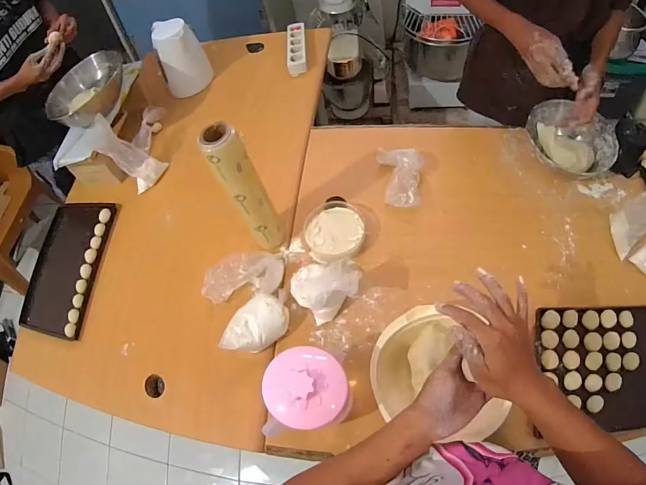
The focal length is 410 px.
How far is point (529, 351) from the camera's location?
1.273 ft

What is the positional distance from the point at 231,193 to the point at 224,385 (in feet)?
1.12

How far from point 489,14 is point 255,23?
1.33m

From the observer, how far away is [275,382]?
1.746 feet

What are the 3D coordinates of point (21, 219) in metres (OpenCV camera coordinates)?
(-1.527, -0.059, 1.621)

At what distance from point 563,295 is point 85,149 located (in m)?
1.11

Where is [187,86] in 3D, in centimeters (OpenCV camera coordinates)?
(-39.3, -42.4, 104.2)

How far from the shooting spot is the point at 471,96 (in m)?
0.89

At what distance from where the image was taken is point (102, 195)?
99.8cm

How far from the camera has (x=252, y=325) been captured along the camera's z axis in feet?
2.27

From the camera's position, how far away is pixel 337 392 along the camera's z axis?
527 millimetres

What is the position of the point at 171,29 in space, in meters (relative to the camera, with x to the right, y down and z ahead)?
(-0.444, -0.576, 0.969)

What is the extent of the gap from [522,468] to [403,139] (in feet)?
2.39

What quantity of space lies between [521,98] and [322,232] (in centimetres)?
54.6

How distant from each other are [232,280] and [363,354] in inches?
11.20

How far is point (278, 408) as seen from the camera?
0.53 meters

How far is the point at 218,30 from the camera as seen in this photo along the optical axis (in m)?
1.73

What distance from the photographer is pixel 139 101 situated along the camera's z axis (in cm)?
108.7
